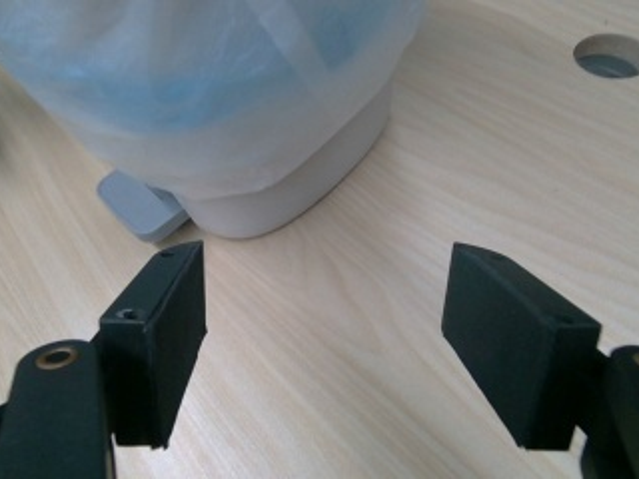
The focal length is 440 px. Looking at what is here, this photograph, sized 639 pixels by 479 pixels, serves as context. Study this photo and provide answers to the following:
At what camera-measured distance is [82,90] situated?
0.526ft

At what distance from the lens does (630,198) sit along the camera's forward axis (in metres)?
0.267

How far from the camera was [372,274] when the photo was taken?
0.850ft

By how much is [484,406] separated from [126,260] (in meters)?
0.229

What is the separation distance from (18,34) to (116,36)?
0.040 meters

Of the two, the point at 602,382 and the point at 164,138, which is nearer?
the point at 602,382

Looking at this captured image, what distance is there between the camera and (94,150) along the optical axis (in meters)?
0.212

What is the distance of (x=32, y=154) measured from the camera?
0.345 m

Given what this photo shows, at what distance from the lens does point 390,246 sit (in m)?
0.267

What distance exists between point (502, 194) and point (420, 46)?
0.502ft

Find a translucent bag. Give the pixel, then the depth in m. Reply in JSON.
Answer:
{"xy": [200, 80], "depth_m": 0.158}

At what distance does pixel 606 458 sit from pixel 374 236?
208 mm

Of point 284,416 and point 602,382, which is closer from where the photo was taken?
point 602,382

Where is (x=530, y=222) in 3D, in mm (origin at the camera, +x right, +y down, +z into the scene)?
(123, -10, 266)

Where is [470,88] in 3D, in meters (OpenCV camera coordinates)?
(0.109, -0.110, 0.327)

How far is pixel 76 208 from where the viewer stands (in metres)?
0.310

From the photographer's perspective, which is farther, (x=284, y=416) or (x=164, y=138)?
(x=284, y=416)

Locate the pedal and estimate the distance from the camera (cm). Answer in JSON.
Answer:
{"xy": [138, 204], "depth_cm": 26.7}

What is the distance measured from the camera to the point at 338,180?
11.40 inches
